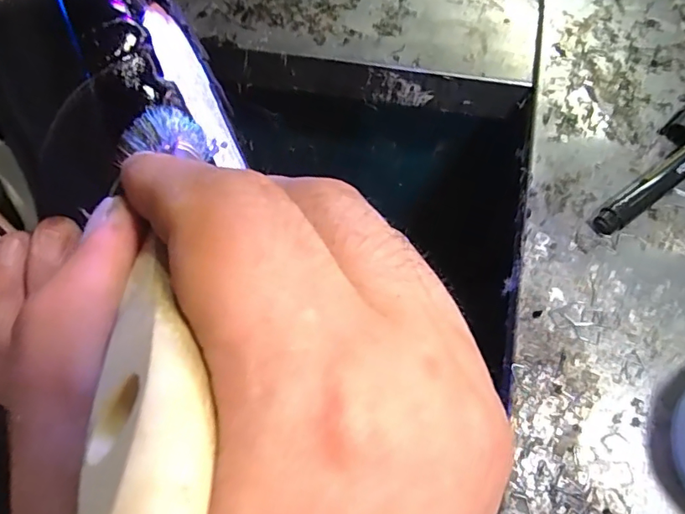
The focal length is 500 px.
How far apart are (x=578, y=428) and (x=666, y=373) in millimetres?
61

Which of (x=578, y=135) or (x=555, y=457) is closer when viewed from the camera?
(x=555, y=457)

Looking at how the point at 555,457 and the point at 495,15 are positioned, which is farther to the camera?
the point at 495,15

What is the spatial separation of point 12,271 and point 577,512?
28.2 centimetres

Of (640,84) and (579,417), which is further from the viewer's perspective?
(640,84)

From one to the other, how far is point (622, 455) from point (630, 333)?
0.221 ft

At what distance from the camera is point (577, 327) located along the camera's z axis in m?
0.281

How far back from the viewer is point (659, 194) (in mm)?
294

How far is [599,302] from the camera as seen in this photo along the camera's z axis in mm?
286

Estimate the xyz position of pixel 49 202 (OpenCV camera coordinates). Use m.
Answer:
(-0.108, -0.020, 0.190)

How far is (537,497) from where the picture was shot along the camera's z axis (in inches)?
9.91

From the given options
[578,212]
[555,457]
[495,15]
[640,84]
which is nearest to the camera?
[555,457]

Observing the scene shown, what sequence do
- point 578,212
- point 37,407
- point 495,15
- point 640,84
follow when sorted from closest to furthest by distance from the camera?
1. point 37,407
2. point 578,212
3. point 640,84
4. point 495,15

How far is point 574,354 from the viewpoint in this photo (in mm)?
277

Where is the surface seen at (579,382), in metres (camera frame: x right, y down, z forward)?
(0.132, 0.070, 0.271)

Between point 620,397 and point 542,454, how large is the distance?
0.055m

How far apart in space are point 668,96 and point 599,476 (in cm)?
25.4

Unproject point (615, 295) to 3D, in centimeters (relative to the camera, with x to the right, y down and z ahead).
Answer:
(16.1, 2.3, 28.6)

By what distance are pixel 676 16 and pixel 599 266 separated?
0.702 ft

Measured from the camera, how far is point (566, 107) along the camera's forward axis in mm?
336

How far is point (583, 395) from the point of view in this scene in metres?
0.269

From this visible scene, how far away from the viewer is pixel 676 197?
0.305 m

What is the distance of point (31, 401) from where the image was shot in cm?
8.5
